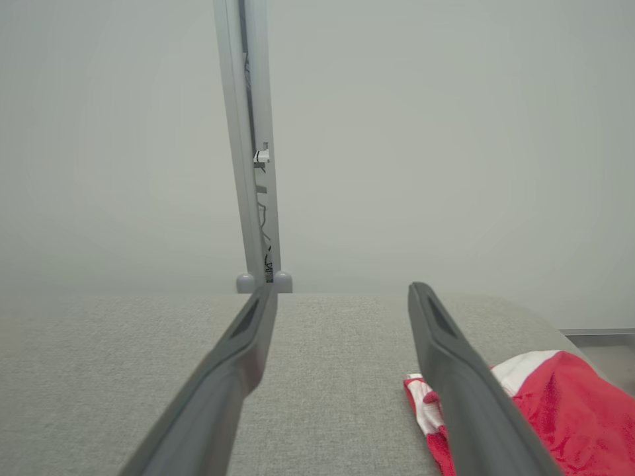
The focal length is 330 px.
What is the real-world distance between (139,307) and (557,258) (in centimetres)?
79.7

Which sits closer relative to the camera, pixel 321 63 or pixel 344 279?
pixel 321 63

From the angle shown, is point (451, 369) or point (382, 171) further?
point (382, 171)

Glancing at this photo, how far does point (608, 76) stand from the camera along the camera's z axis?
0.541 meters

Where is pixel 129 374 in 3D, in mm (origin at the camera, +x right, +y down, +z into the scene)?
(-154, 111, 262)

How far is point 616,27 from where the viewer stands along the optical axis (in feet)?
1.680

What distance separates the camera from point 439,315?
8.6 cm

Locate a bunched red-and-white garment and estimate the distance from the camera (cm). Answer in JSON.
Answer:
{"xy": [576, 417], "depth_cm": 17.1}

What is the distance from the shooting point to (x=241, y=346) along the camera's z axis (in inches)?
3.04

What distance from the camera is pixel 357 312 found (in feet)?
1.167

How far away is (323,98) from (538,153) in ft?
1.349

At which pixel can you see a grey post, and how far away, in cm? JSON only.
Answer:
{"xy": [248, 145], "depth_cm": 60.1}

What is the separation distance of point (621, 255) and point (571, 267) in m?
0.117

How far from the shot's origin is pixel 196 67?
1.798 ft

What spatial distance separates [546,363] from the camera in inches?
8.47

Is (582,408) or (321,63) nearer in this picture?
(582,408)

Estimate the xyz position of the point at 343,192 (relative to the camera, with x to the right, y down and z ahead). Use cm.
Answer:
(4.9, -8.6, 63.2)

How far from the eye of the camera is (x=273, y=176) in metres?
0.622

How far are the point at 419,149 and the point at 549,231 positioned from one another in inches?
13.43

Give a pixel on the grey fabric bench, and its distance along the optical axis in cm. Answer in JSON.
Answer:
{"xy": [79, 370], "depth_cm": 26.6}
